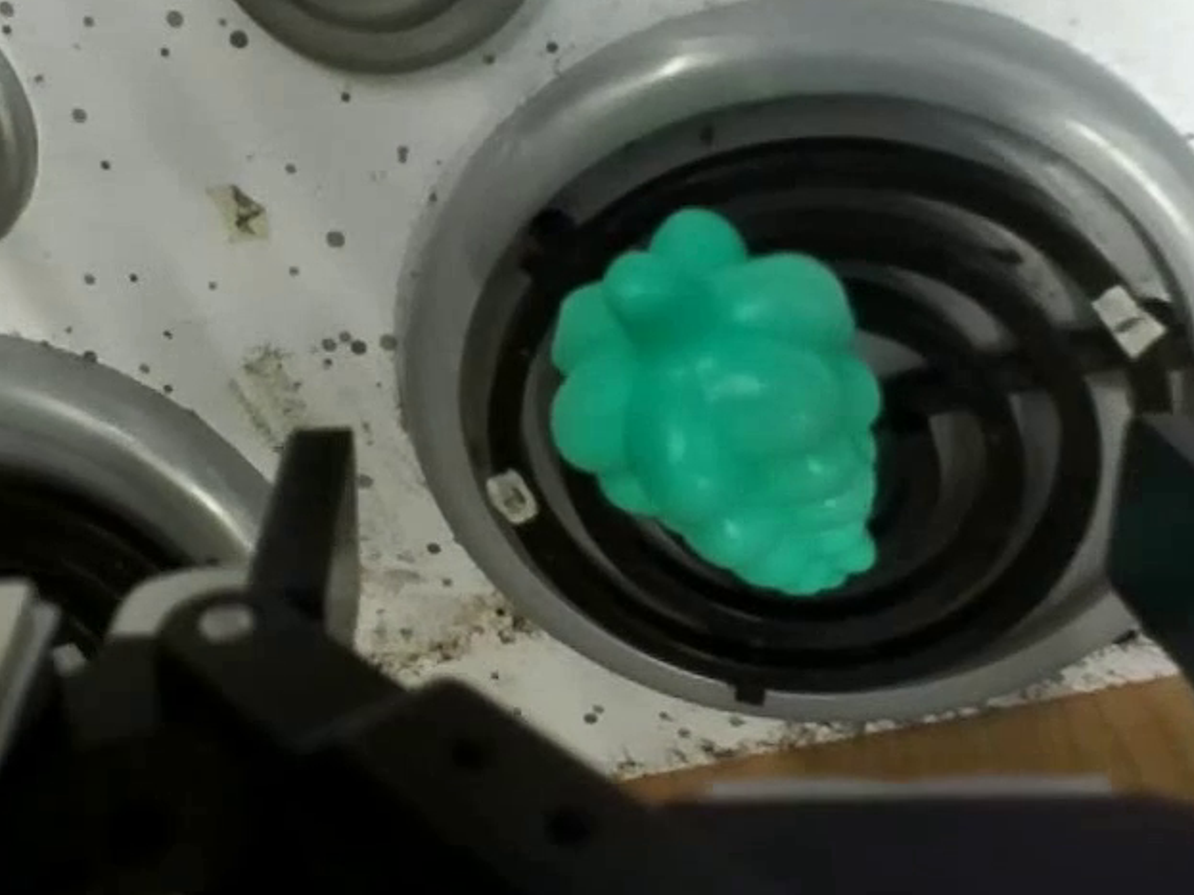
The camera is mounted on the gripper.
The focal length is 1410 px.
Looking at the gripper camera image, is the toy narrower than 0.019 metres?
A: Yes
B: No
-> B
Relative to the burner located at (x=834, y=45), where is the toy located at (x=721, y=403) along the camera's left/right, up/down and forward/back axes?
A: right by 0.021 metres, up by 0.048 metres, back by 0.030 metres
B: left by 0.021 metres, up by 0.048 metres, back by 0.030 metres
C: right by 0.021 metres, down by 0.048 metres, back by 0.030 metres
D: left by 0.021 metres, down by 0.048 metres, back by 0.030 metres
-> D
